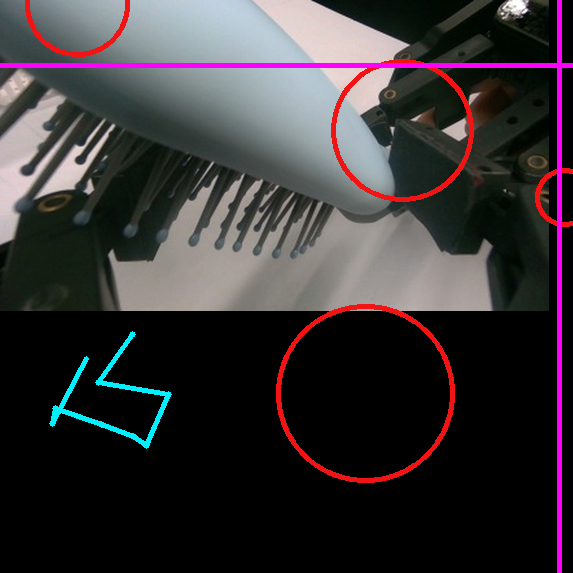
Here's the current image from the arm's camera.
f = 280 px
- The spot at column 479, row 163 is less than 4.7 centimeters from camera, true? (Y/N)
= N.
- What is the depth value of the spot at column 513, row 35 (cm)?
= 10.6
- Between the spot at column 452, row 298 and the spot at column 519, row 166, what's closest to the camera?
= spot at column 519, row 166
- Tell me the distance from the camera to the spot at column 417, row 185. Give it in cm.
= 9.6
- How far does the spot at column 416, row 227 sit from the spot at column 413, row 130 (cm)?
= 14.1
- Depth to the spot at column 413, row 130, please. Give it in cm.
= 8.7
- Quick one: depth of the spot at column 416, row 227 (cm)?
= 20.1
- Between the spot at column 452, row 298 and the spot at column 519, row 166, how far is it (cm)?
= 11.9
